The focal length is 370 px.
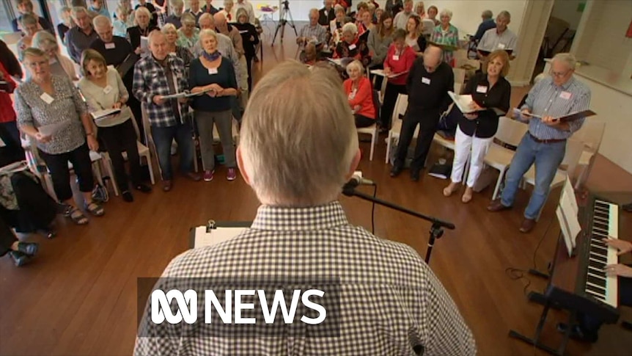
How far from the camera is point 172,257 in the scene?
3.01 m

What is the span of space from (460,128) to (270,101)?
338 centimetres

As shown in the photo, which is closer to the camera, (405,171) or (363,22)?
(405,171)

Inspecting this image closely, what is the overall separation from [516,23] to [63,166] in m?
7.76

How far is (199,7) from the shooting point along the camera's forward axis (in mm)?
6102

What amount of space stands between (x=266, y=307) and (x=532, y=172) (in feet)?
12.2

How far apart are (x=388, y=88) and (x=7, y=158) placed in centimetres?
452

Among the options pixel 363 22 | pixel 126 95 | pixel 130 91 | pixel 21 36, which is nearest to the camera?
pixel 126 95

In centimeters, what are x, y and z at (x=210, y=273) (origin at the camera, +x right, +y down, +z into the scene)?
(-19, 17, 67)

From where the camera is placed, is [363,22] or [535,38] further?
[535,38]

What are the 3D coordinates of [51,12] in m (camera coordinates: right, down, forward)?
(-4.90, -3.06, 6.86)

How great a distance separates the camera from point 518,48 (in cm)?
735

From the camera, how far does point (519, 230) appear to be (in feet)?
11.5

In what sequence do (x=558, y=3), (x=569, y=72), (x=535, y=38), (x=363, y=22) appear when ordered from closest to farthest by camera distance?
(x=569, y=72), (x=363, y=22), (x=535, y=38), (x=558, y=3)

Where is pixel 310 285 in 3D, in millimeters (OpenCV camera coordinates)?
(-10, 195, 672)

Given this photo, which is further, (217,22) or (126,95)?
(217,22)

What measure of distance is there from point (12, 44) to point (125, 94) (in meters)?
3.16

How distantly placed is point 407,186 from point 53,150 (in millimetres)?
3394

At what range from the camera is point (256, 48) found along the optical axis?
26.7 feet

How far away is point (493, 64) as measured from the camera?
329cm

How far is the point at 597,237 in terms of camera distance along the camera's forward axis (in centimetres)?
220

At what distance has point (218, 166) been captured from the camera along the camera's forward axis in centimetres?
445

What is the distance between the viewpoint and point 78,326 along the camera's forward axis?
7.95ft
